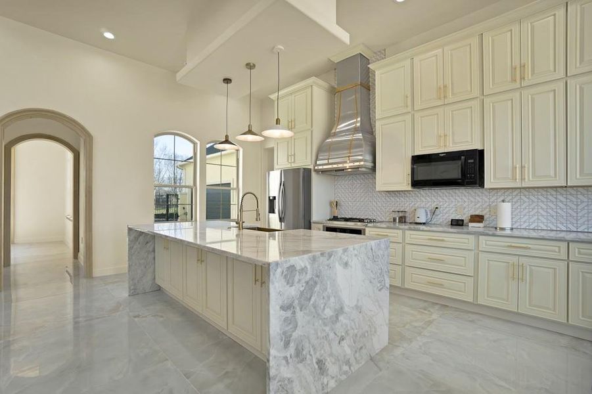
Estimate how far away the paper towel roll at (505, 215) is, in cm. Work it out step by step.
Opposite edges: (504, 201), (504, 229)
Actual size ≈ 30.8 cm
Apparent size = 229 − 201 = 28 px
Focal length ≈ 290 px
Distance = focal length × actual size / apparent size = 290 × 30.8 / 28 = 319.0 cm
